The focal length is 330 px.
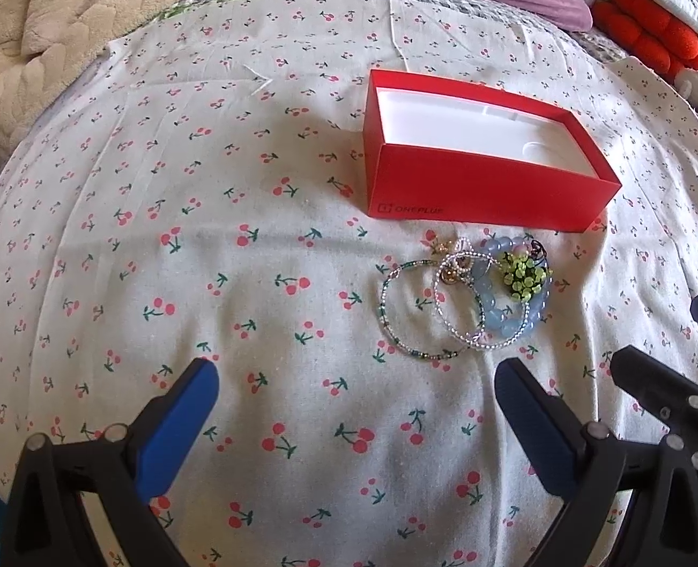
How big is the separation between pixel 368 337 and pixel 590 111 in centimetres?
43.3

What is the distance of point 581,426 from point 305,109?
0.26 m

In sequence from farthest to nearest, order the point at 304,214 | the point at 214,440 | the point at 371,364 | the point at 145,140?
the point at 145,140 → the point at 304,214 → the point at 371,364 → the point at 214,440

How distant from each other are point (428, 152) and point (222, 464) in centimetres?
18.6

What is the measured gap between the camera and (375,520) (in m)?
0.13

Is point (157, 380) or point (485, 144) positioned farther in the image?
point (485, 144)

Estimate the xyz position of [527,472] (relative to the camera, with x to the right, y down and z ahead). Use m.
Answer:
(0.095, 0.104, 0.138)

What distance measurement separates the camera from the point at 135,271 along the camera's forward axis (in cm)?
16.8

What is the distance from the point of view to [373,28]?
12.72 inches

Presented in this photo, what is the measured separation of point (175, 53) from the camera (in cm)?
29.0

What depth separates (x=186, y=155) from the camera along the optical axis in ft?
0.70

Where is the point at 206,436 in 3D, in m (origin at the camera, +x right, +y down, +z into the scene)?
(-0.069, 0.075, 0.138)

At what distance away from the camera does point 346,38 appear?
315 millimetres

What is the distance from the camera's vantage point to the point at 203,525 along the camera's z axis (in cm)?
11.6

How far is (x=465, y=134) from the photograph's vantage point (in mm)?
201

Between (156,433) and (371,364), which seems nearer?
(156,433)

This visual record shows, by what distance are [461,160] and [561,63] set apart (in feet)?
1.37

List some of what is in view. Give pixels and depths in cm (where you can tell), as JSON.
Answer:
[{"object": "thin green-beaded strand", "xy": [396, 307]}, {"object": "cherry-print sheet", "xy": [208, 264], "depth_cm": 17.7}]
